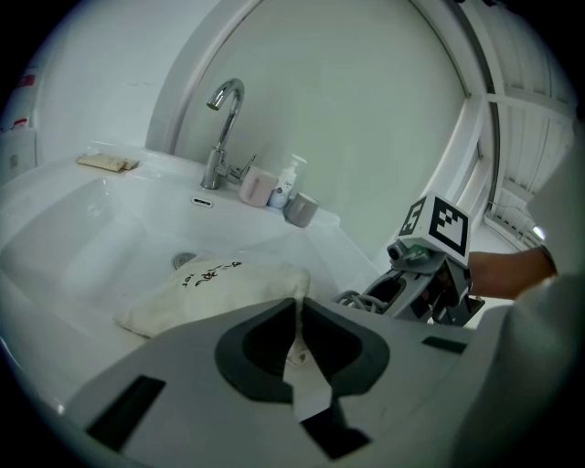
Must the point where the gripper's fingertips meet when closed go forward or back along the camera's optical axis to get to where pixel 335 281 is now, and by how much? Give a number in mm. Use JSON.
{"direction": "forward", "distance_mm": 189}

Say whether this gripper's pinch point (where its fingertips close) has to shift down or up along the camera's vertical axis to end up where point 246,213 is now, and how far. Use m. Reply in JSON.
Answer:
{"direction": "up", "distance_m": 0.105}

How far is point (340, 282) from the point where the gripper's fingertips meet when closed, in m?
0.223

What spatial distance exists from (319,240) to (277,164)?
359mm

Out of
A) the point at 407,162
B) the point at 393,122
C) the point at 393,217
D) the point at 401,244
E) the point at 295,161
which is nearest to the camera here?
the point at 401,244

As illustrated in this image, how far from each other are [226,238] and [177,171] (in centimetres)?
24.9

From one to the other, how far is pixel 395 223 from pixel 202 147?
1317 millimetres

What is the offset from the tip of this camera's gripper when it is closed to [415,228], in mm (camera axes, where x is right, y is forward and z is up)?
(127, 16, 58)

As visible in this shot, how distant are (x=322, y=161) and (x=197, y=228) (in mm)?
553

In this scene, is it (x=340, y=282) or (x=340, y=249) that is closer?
(x=340, y=282)

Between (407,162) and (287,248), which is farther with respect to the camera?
(407,162)

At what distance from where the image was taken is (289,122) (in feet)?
1.498

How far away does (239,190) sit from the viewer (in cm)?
35.4

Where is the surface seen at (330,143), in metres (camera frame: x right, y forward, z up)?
(0.158, 0.539, 0.391)

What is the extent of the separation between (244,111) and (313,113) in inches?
10.68

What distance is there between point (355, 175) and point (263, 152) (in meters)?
0.466

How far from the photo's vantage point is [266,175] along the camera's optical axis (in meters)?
0.340

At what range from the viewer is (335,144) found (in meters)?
0.545

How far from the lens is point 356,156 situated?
59.9 cm

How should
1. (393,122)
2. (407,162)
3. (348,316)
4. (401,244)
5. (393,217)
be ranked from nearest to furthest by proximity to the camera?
(348,316)
(401,244)
(393,122)
(407,162)
(393,217)

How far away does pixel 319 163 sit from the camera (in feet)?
1.896

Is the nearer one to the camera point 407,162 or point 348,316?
point 348,316

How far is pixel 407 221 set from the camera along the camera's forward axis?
0.524 ft

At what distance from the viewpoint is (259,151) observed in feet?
1.602

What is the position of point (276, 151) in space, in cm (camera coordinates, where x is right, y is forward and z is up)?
(-7.3, 50.5, 32.6)

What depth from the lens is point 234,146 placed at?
0.454 meters

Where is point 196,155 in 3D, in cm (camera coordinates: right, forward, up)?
(-38.0, 43.0, 29.8)
